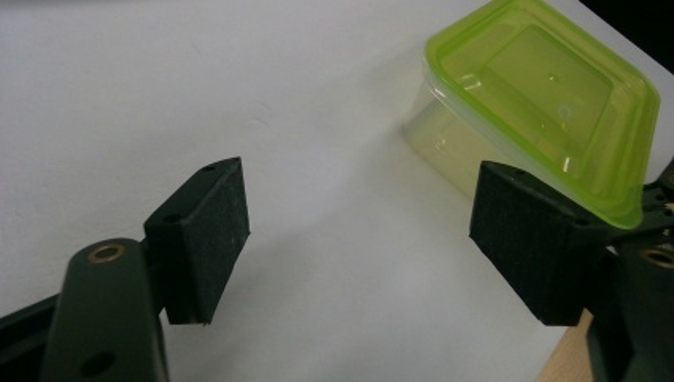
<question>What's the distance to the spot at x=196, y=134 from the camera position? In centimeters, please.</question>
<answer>15.1</answer>
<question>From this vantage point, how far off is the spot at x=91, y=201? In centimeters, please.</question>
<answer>12.2</answer>
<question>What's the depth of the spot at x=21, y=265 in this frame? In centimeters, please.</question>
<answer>10.6</answer>
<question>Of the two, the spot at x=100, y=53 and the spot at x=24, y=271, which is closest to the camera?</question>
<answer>spot at x=24, y=271</answer>
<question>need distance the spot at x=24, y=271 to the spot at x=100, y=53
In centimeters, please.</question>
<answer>10.2</answer>
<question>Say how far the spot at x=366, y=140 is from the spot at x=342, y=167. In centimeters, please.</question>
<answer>2.5</answer>
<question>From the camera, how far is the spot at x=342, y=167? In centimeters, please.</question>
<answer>16.8</answer>
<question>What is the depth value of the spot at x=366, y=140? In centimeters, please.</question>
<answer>18.2</answer>
